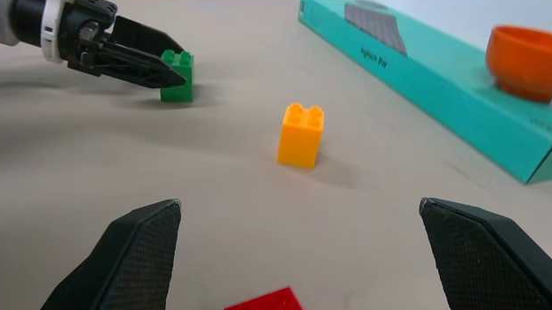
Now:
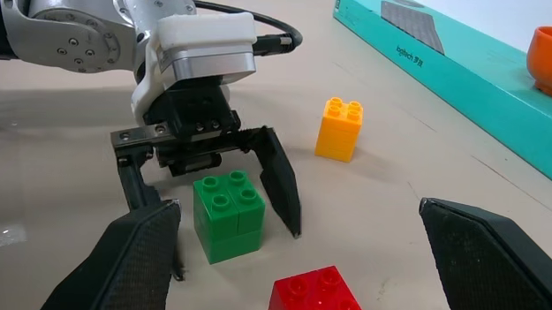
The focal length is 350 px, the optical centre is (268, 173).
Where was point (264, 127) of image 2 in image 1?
moved
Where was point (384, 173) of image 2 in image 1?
[349, 179]
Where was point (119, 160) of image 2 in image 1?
moved
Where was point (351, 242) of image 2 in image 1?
[314, 255]
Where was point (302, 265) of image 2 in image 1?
[261, 284]
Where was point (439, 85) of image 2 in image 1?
[403, 86]
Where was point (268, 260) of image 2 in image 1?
[225, 281]
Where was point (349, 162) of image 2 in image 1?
[312, 170]
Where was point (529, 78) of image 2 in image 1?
[489, 76]
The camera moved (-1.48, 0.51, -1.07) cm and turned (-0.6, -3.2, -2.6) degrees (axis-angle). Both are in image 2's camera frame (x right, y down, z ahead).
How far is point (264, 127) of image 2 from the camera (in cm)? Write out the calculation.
In image 1: it moved, so can't triangulate
Depth by eye ≈ 22.1 cm
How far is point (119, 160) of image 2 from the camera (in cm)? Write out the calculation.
In image 1: it moved, so can't triangulate
Depth by eye ≈ 18.6 cm
